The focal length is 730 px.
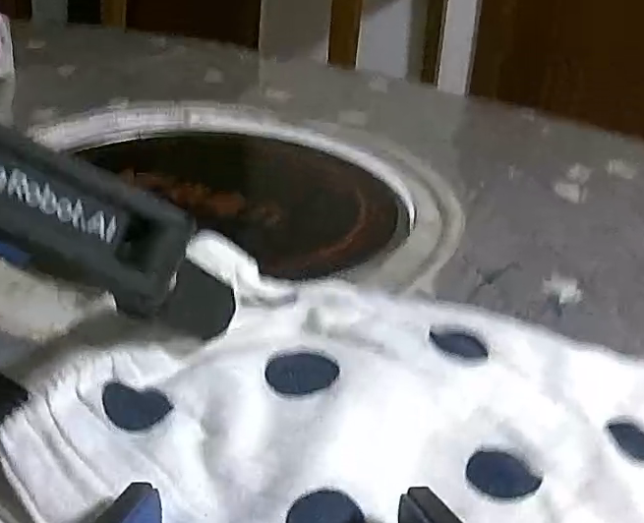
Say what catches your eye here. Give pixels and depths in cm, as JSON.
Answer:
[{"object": "garment", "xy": [476, 412], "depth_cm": 20.7}]

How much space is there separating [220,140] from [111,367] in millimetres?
329

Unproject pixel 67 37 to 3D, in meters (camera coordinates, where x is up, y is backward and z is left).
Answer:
(0.269, -0.794, 0.296)

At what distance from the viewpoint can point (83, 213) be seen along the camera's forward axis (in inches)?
5.31

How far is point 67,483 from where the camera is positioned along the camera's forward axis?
0.544ft

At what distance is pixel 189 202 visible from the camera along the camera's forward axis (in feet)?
1.363

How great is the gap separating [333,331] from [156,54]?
574mm

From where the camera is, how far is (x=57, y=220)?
13.3cm

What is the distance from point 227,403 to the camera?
197 millimetres

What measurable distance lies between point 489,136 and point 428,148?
7.8cm

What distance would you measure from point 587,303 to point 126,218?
0.269 m

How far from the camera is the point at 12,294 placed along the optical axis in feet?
1.004

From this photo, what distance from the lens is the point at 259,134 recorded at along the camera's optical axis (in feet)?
1.724

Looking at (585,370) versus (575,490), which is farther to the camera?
(585,370)

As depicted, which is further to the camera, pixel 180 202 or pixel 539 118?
pixel 539 118

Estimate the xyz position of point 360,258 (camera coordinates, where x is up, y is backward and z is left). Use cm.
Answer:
(0.2, -37.0, -2.0)

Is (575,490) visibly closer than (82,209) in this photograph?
No

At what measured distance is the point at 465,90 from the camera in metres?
2.425
